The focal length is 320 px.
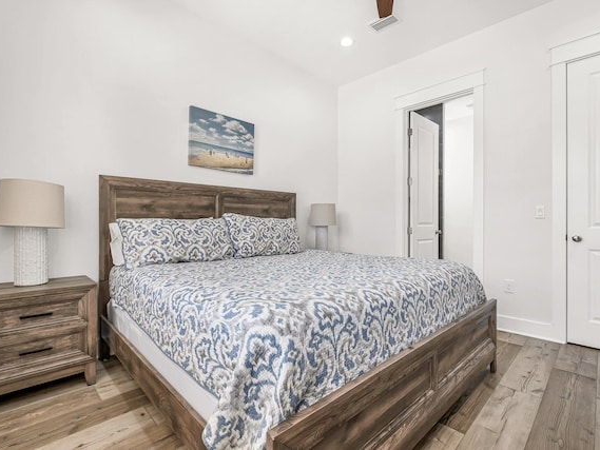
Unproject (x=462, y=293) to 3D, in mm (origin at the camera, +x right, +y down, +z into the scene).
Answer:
(980, 412, 1909)

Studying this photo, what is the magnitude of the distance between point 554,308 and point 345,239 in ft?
7.53

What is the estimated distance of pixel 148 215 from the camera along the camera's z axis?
2.62 m

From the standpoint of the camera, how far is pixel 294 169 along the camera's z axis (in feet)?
12.6

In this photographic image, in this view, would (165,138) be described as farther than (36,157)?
Yes

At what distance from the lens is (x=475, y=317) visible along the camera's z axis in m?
1.86

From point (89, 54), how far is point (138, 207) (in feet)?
3.83

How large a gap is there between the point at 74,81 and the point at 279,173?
199cm

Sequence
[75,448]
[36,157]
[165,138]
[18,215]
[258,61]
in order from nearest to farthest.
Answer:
[75,448]
[18,215]
[36,157]
[165,138]
[258,61]

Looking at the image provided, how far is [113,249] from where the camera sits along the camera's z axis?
239cm

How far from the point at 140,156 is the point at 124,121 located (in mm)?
282

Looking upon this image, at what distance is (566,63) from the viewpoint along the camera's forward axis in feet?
8.54

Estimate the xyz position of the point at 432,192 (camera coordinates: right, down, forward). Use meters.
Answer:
(1.72, -0.42, 4.10)

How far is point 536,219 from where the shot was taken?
2756mm

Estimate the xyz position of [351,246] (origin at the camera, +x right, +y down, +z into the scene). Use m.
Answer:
(0.69, 0.28, 4.23)

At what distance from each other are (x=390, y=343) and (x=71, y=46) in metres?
2.86

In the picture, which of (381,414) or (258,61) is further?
(258,61)

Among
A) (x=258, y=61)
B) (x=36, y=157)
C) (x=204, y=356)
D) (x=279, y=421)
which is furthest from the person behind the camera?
(x=258, y=61)

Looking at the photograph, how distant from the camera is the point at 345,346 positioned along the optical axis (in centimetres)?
113

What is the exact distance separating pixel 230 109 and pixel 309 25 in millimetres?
1099

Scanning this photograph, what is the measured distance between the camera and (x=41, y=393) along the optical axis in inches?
75.1

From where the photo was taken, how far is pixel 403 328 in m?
1.40

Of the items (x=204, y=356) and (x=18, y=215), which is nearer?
(x=204, y=356)
